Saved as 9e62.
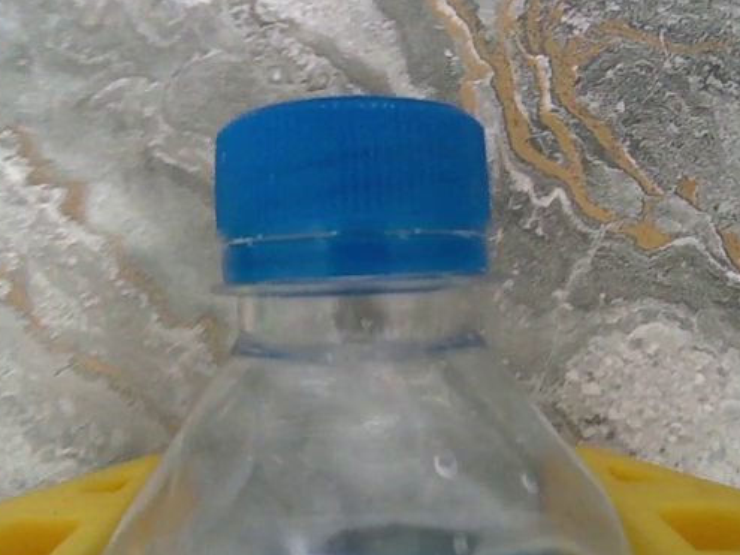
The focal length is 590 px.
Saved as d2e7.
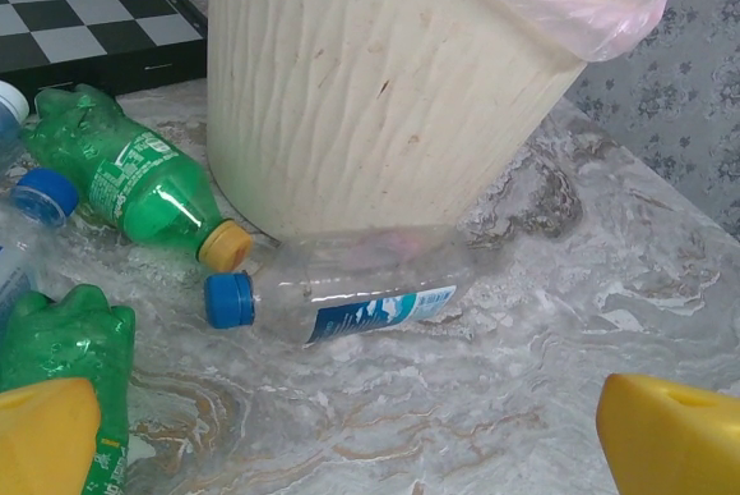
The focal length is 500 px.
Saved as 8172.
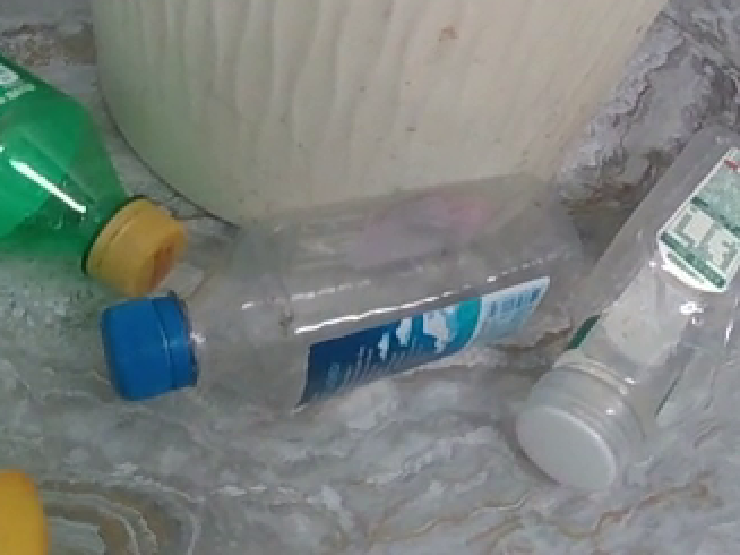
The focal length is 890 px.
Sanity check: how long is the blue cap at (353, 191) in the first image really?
Looks like 4.0 cm.
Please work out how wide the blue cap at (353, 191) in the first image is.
The blue cap at (353, 191) in the first image: about 2.5 cm.
